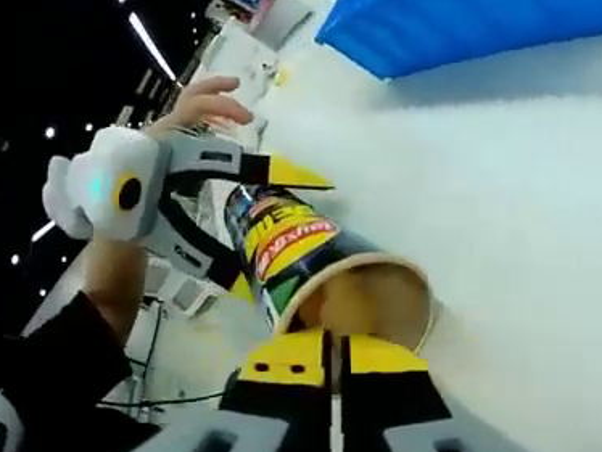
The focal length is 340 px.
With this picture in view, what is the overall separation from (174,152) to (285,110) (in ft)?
1.238

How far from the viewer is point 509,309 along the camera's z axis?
4.21 inches

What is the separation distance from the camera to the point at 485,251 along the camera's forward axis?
0.127 meters

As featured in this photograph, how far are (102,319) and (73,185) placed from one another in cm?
23.6

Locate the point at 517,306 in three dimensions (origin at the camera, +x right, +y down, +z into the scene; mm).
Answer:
(77, 33, 104)

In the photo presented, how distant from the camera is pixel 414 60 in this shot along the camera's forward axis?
0.209 m

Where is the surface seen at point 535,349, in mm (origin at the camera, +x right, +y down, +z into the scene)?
(77, 47, 91)

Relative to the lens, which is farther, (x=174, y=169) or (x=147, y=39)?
(x=147, y=39)

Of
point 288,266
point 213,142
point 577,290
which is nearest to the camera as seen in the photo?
point 577,290

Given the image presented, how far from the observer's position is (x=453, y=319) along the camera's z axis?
0.129 m

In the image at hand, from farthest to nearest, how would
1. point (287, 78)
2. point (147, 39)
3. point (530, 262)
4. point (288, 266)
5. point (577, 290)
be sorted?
point (147, 39) → point (287, 78) → point (288, 266) → point (530, 262) → point (577, 290)

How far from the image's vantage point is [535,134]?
11.9 centimetres

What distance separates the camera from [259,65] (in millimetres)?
1083

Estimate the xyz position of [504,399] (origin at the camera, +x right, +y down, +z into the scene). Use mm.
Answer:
(68, 66, 93)

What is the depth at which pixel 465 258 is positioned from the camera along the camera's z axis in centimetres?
13.5

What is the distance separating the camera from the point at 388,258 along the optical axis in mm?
123

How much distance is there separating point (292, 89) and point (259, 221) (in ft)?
1.677

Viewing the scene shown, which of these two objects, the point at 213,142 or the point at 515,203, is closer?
the point at 515,203

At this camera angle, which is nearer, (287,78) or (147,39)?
(287,78)

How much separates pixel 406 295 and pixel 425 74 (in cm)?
16.9

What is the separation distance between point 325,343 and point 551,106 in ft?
0.444

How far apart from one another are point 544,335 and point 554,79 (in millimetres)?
114

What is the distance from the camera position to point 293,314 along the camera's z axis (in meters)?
0.121
